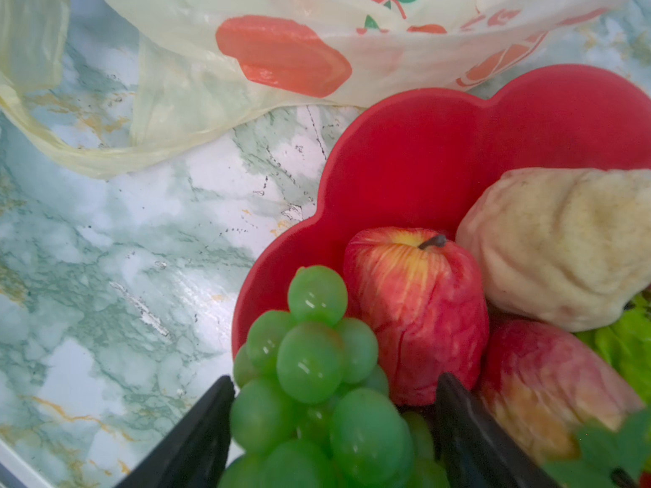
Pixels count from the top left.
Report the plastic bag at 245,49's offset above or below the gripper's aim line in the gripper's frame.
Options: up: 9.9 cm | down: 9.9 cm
up: 9.9 cm
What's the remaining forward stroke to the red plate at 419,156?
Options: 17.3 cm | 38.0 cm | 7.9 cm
7.9 cm
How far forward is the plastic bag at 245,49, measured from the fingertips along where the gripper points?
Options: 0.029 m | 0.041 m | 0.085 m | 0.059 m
0.085 m
